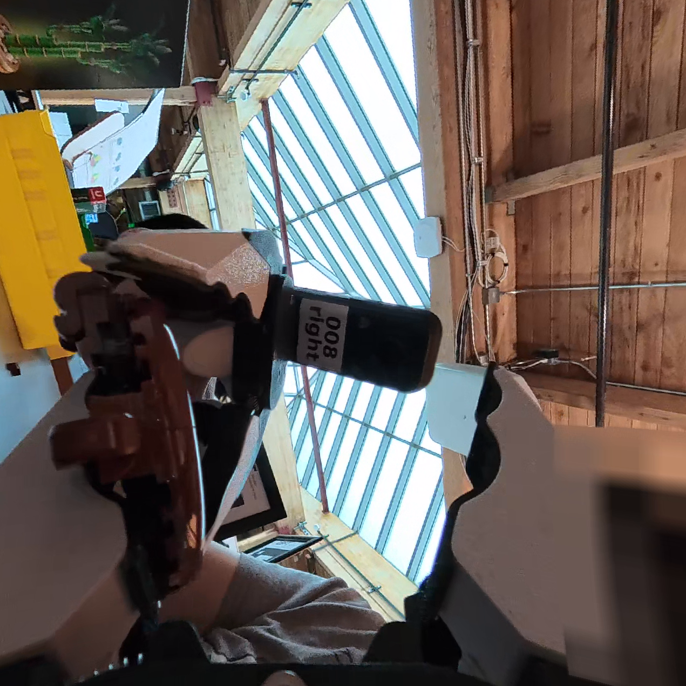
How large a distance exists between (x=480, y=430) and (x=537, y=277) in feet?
10.773

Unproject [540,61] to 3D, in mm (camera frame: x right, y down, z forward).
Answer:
(1115, -1582, 2928)

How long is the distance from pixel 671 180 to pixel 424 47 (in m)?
1.529

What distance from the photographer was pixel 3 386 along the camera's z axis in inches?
14.84

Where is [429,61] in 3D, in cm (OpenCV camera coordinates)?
(47.3, -159.1, 285.7)

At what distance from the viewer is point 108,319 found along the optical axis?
0.297 feet

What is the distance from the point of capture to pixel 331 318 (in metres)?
0.246

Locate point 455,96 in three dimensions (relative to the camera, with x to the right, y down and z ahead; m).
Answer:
(0.631, -1.407, 2.886)

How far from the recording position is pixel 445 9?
9.229ft

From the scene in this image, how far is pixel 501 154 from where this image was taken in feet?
10.153

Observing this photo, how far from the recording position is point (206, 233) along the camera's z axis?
5.20 inches

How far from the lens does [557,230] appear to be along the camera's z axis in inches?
116.29

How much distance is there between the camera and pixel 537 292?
312.3 cm

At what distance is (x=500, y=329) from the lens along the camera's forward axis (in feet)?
10.536
